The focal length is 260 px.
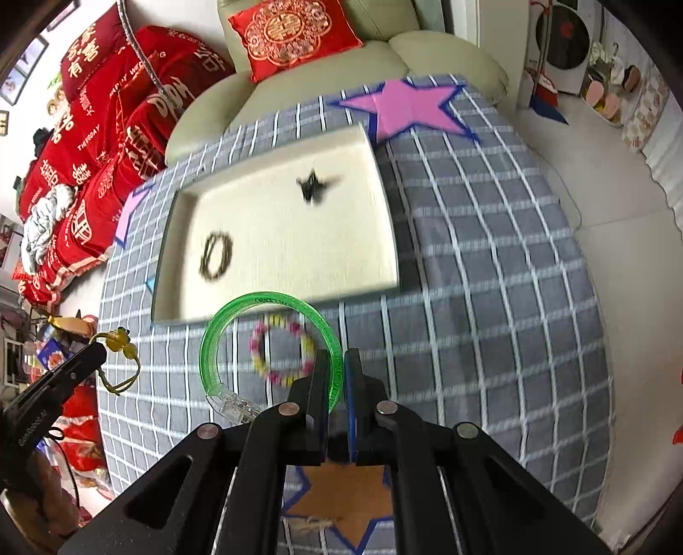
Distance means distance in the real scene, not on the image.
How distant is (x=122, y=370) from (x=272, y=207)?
355 mm

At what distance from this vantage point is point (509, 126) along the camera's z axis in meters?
0.254

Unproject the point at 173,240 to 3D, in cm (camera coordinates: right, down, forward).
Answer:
(-23.1, -7.4, 32.2)

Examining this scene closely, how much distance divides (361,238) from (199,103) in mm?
818

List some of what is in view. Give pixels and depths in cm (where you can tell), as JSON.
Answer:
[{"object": "orange star", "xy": [342, 500], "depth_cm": 19.0}, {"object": "clear green bangle", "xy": [273, 301]}]

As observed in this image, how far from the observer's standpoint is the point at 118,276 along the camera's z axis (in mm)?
377

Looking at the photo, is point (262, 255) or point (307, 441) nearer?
point (307, 441)

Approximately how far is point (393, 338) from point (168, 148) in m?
0.829

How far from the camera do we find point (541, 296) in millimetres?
196

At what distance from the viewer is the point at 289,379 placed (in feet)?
0.780

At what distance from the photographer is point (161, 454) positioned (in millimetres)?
250

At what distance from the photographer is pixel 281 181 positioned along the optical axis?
31.1 cm

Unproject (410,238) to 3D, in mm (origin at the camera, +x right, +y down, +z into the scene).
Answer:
(73, -52, 246)

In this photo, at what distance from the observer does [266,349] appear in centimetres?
25.3

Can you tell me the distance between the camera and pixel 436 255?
0.767 ft

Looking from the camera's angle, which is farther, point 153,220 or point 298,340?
point 153,220

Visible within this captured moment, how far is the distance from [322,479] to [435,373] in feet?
0.472

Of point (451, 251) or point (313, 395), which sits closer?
point (313, 395)
